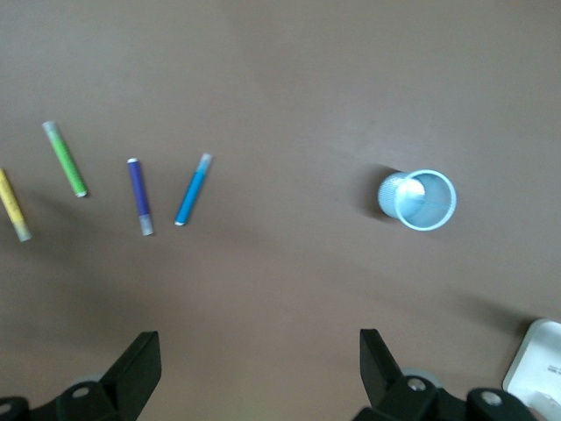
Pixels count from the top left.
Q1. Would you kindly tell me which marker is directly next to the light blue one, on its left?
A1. The dark blue marker

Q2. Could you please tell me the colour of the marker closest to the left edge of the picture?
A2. Yellow

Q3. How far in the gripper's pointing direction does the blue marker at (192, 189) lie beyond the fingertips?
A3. 421 mm

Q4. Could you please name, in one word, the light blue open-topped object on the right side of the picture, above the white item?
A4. Cup

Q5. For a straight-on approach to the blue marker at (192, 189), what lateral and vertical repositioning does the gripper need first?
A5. Left by 138 mm, up by 50 mm

